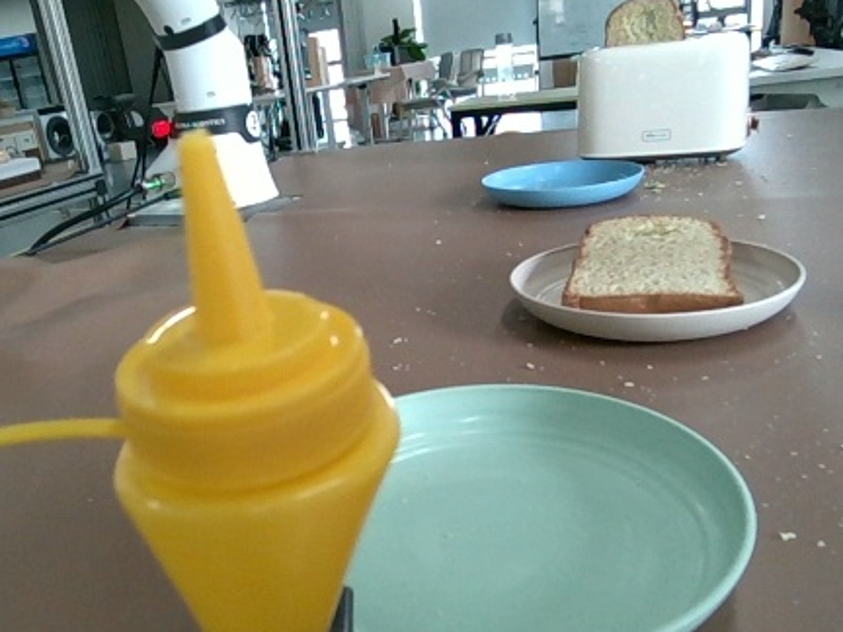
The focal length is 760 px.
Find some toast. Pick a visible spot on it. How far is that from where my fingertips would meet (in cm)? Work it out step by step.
Where the fingertips would meet: at (308, 631), depth ~ 16.4 cm
Toast: at (637, 264), depth ~ 54.8 cm
Ahead = object depth - fingertip depth = 54.8 - 16.4 = 38.4 cm
Right of the fingertips ~ 21.4 cm
Down from the fingertips ~ -12.7 cm
Distance = sqrt(ahead**2 + right**2 + down**2) = sqrt(38.4**2 + 21.4**2 + (-12.7)**2) = 45.8 cm
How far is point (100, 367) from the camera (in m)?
0.572
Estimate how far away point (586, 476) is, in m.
0.338
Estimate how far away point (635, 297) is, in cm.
51.3
